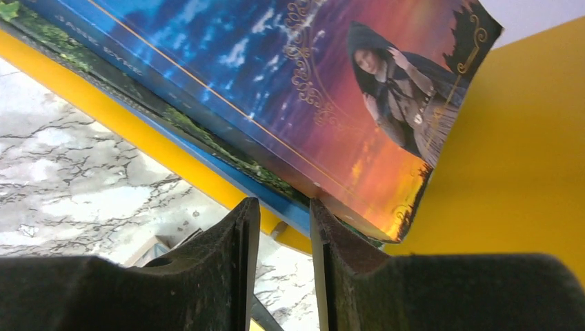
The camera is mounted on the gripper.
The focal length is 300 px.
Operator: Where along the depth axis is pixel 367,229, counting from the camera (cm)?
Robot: The depth is 14.6 cm.
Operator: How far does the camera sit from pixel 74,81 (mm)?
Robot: Estimated at 230 mm.
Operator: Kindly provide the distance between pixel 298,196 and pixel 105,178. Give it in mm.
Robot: Looks like 185 mm.
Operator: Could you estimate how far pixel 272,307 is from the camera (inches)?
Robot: It's about 12.2 in away.
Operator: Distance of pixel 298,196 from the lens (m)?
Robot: I'd estimate 0.147 m.
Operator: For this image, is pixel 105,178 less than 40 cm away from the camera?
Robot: Yes.
